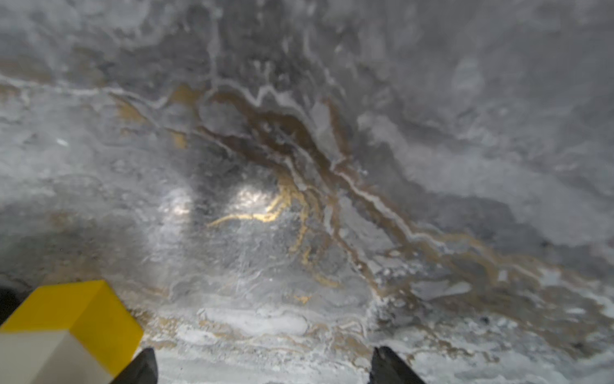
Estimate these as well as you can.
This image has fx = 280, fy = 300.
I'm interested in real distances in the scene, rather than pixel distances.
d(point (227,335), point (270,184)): 0.07 metres
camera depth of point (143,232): 0.08 metres
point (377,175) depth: 0.07 metres
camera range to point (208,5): 0.05 metres
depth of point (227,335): 0.11 metres
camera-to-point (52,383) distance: 0.07 metres
